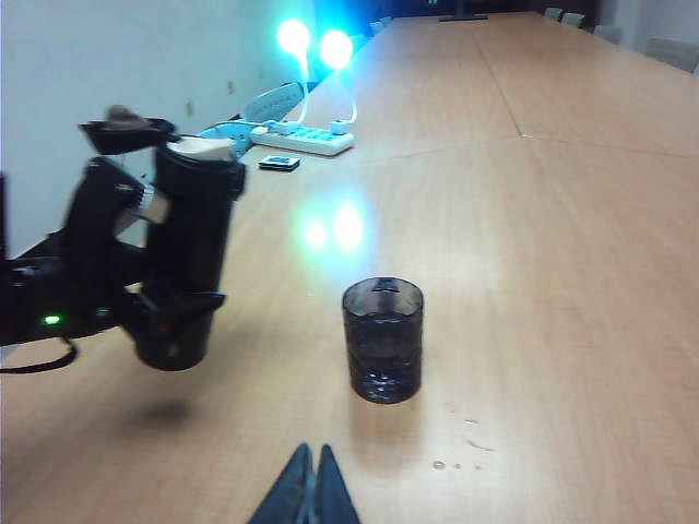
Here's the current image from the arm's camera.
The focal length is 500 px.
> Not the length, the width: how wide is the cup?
Approximately 7.2 centimetres.
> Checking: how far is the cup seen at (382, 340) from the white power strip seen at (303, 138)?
Approximately 90.2 centimetres.
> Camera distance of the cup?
Approximately 44.1 centimetres.
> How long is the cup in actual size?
Approximately 12.2 centimetres.
